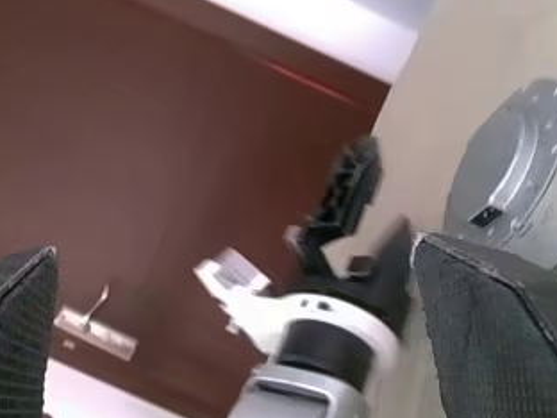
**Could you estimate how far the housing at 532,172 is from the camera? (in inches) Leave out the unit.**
13.0

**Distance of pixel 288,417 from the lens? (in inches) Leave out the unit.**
12.2

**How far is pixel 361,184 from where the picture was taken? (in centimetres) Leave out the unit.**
38.7

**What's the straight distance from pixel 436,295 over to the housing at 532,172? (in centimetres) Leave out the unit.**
24.5

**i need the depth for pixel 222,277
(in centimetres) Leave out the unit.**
37.5

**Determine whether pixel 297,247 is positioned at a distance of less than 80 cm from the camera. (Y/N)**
Y.

